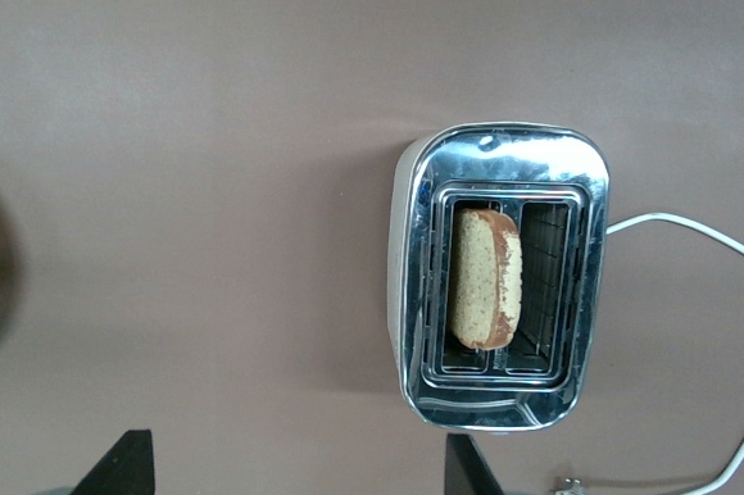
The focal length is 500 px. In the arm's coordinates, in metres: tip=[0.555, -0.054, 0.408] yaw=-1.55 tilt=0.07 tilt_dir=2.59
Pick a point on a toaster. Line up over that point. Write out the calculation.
Toaster: at (540, 175)
Going straight down, the gripper lands at: (338, 252)
Gap right in the picture: about 0.156 m
Gap up in the picture: about 0.085 m
Picture right, in the arm's axes = (cos(yaw), sin(yaw)) = (cos(-1.55), sin(-1.55)) = (0.021, -1.000)
Picture up, in the arm's axes = (-sin(yaw), cos(yaw)) = (1.000, 0.021)
Move = gap right * picture right + gap up * picture up = 0.156 * (0.021, -1.000) + 0.085 * (1.000, 0.021) = (0.088, -0.154) m
Target = tip + move = (0.555, -0.054) + (0.088, -0.154) = (0.643, -0.208) m
Distance to move = sqrt(0.088^2 + (-0.154)^2) = 0.177 m
Lined up to begin with (within 0.02 m)? 0.177 >= 0.02, so no
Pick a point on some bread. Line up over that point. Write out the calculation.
Bread: at (485, 248)
Going straight down, the gripper lands at: (338, 252)
Gap right in the picture: about 0.112 m
Gap up in the picture: about 0.034 m
Picture right, in the arm's axes = (cos(yaw), sin(yaw)) = (cos(-1.55), sin(-1.55)) = (0.021, -1.000)
Picture up, in the arm's axes = (-sin(yaw), cos(yaw)) = (1.000, 0.021)
Move = gap right * picture right + gap up * picture up = 0.112 * (0.021, -1.000) + 0.034 * (1.000, 0.021) = (0.036, -0.111) m
Target = tip + move = (0.555, -0.054) + (0.036, -0.111) = (0.591, -0.165) m
Distance to move = sqrt(0.036^2 + (-0.111)^2) = 0.117 m
Lined up to begin with (within 0.02 m)? 0.117 >= 0.02, so no
